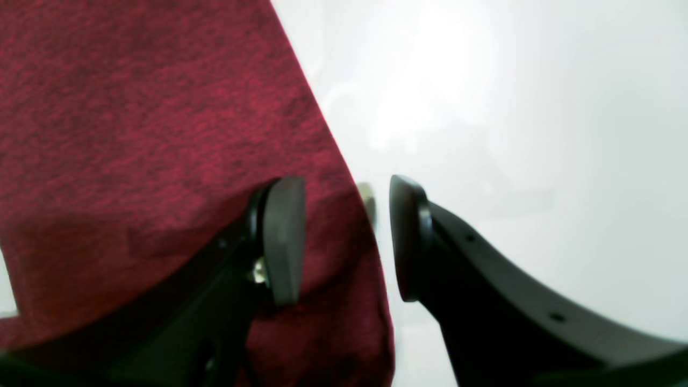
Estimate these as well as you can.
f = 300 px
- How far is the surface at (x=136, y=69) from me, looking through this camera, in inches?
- around 4.3 inches
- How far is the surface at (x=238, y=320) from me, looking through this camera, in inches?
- around 3.1 inches
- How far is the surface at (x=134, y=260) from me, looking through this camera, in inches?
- around 4.3 inches
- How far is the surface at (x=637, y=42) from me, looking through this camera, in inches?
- around 5.9 inches
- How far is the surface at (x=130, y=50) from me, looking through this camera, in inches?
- around 4.3 inches
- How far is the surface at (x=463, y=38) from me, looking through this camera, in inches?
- around 5.1 inches
